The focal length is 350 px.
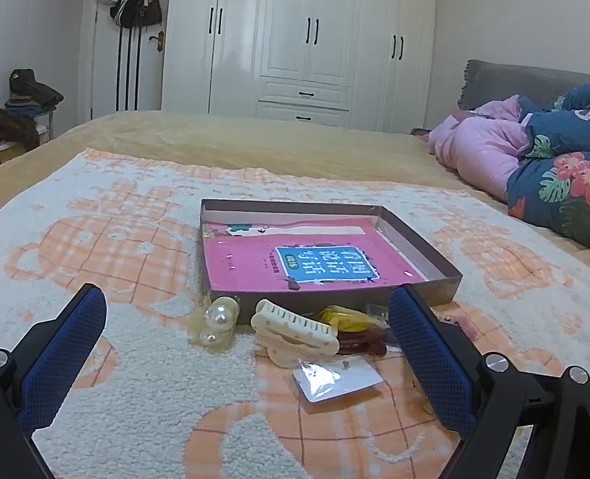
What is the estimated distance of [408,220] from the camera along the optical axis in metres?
0.619

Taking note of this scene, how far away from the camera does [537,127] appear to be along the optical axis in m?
0.774

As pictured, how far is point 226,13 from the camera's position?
89.70 inches

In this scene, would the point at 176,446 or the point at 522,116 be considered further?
the point at 522,116

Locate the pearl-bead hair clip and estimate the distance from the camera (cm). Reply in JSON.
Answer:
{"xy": [217, 323], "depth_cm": 27.5}

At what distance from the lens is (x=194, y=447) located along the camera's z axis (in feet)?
0.625

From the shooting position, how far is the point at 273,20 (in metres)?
2.376

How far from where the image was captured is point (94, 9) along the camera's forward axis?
7.790 ft

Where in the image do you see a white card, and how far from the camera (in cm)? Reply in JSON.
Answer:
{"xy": [333, 381], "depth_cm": 25.6}

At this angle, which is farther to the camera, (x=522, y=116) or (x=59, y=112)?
(x=59, y=112)

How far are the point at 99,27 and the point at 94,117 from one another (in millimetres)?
939

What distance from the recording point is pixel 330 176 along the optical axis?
2.806ft

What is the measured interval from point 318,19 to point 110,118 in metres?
2.022

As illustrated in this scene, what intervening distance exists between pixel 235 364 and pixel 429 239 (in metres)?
0.411

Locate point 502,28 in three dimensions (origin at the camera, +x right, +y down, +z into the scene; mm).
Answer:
(1572, -1408, 1798)

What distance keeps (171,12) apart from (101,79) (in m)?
1.123

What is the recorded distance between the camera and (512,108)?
4.871 ft

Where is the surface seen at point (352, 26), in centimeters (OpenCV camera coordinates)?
(54.6, -177.4, 249.8)

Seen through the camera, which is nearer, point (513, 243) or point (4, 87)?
point (513, 243)
